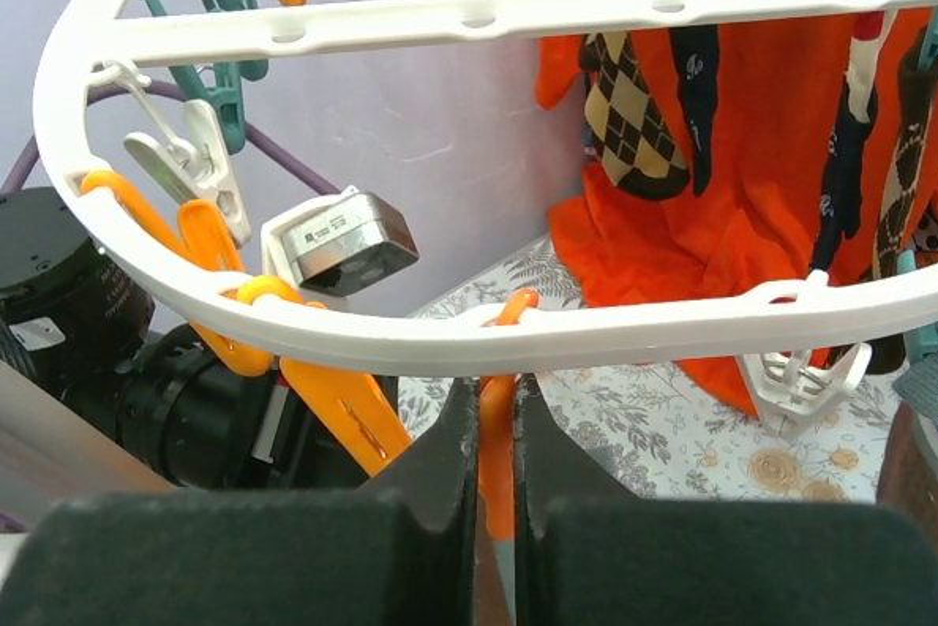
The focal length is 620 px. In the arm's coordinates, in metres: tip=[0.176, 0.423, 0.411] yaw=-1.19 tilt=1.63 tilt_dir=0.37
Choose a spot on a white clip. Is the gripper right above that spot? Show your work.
White clip: pixel (191, 169)
Spot straight below the gripper: below the image
Gap right in the image ≈ -0.088 m
Gap up in the image ≈ 0.070 m
Image right, in the arm's axes = (cos(yaw), sin(yaw)) = (cos(-1.19), sin(-1.19)) = (0.372, -0.928)
Image up, in the arm's axes = (-sin(yaw), cos(yaw)) = (0.928, 0.372)
Move = gap right * image right + gap up * image up = -0.088 * (0.372, -0.928) + 0.070 * (0.928, 0.372) = (0.032, 0.108) m
Target = tip + move = (0.176, 0.423) + (0.032, 0.108) = (0.208, 0.531) m
Length of the move = sqrt(0.032^2 + 0.108^2) = 0.113 m
Lined up (within 0.02 m)? 0.113 >= 0.02, so no
